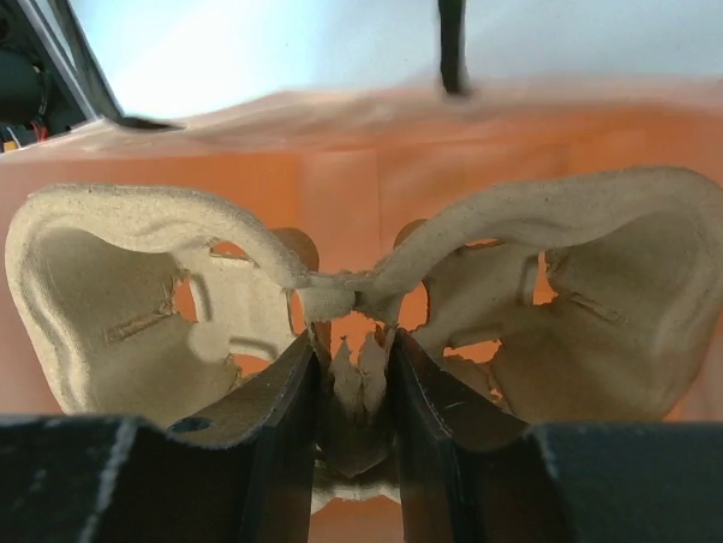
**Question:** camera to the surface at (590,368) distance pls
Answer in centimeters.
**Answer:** 15.5 centimeters or so.

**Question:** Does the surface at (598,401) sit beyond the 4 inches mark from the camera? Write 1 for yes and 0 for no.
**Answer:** 1

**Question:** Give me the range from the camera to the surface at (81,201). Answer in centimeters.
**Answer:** Approximately 11.6 centimeters.

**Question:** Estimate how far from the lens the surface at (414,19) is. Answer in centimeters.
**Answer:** Its depth is about 33.2 centimeters.

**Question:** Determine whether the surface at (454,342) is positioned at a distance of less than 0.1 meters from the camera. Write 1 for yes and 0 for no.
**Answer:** 0

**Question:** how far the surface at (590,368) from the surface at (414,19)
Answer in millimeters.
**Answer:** roughly 277 millimeters

